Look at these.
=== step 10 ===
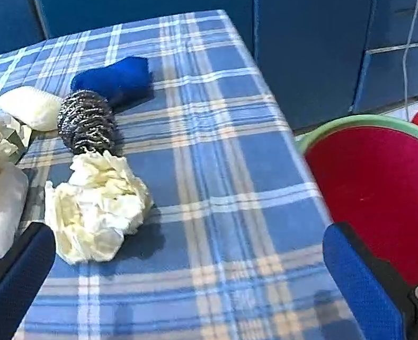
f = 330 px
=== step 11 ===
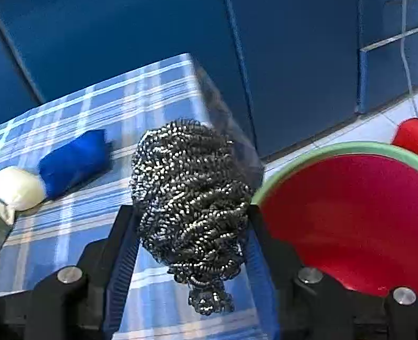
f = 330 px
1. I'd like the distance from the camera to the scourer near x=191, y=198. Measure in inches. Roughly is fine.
About 4 in from the camera.
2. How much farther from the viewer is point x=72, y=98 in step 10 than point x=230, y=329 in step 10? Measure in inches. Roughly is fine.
Close to 3 in.
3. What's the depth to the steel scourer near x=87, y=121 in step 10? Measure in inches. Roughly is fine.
It's about 9 in away.
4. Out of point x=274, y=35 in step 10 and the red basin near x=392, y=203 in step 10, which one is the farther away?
The farther one is point x=274, y=35 in step 10.
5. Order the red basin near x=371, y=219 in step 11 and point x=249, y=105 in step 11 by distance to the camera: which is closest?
The nearer one is the red basin near x=371, y=219 in step 11.
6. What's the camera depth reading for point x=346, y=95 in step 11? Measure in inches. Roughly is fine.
37 in.
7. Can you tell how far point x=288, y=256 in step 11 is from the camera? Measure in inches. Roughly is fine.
About 4 in.
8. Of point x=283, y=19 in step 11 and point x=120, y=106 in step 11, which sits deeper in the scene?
My answer is point x=283, y=19 in step 11.
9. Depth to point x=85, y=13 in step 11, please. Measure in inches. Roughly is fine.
Around 22 in.
